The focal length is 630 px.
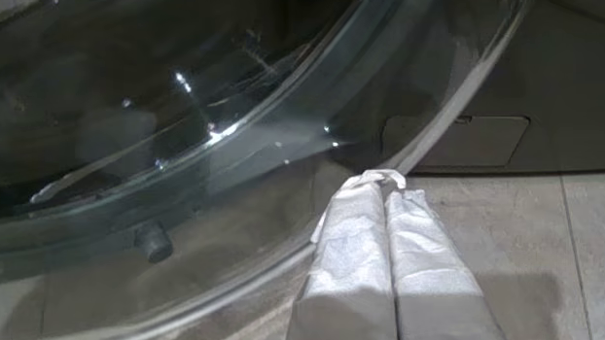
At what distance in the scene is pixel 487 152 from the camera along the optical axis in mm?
760

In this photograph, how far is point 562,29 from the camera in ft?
1.908

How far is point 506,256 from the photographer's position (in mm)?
773

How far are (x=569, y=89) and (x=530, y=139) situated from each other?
0.096m

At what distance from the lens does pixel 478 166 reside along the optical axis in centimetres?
79.2

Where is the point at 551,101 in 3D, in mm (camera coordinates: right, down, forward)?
(269, -74, 678)

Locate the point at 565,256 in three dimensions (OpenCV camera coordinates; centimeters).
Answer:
(33.0, 10.9, 76.9)

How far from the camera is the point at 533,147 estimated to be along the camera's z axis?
0.755 meters

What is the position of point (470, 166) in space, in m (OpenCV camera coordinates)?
(0.212, -0.004, 0.792)

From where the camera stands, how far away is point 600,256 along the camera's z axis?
30.25 inches

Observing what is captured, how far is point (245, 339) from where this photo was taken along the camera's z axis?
726 millimetres

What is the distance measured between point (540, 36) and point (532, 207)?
289mm

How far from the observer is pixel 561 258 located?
76.9 cm

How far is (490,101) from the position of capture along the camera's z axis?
2.209 ft
